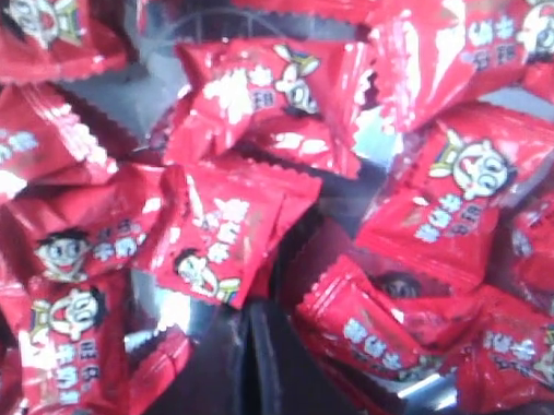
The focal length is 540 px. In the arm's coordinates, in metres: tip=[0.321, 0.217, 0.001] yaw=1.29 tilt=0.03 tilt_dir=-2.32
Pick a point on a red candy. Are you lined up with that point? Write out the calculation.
Red candy: at (458, 34)
Spot straight below the gripper: (251, 339)
Error right in the image ≈ 0.036 m
Error up in the image ≈ 0.066 m
Image right, in the arm's axes = (cos(yaw), sin(yaw)) = (cos(1.29), sin(1.29)) = (0.277, 0.961)
Image up, in the arm's axes = (-sin(yaw), cos(yaw)) = (-0.961, 0.277)
Move = error right × image right + error up × image up = 0.036 × (0.277, 0.961) + 0.066 × (-0.961, 0.277) = (-0.053, 0.053) m
Target = tip + move = (0.321, 0.217) + (-0.053, 0.053) = (0.268, 0.270) m
Distance to move = √((-0.053)² + 0.053²) = 0.075 m
Lined up (within 0.02 m)? 0.075 ≥ 0.02, so no
